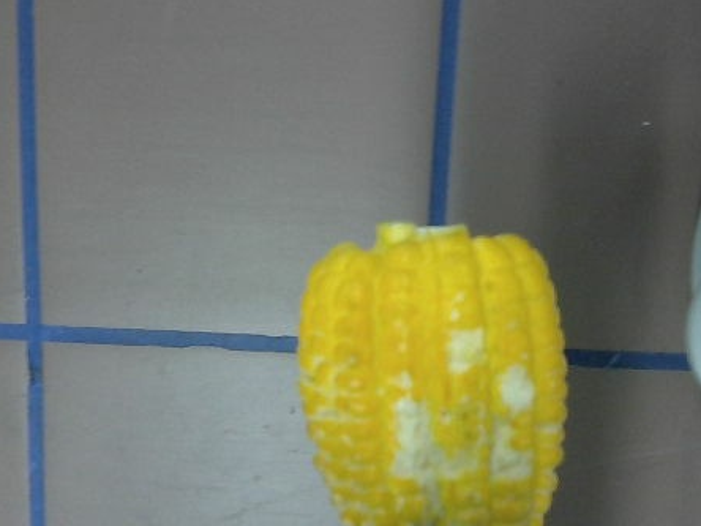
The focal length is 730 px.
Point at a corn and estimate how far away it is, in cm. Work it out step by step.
Position in the image: (433, 360)
Edge pixels: (318, 450), (561, 450)
Apparent span = 561 - 318 = 243 px
True span ~ 4.3 cm
Distance from the camera = focal length * true span / apparent span = 730 * 4.3 / 243 = 12.9 cm
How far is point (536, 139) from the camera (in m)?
0.403
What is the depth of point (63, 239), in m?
0.430
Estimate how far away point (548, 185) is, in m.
0.406
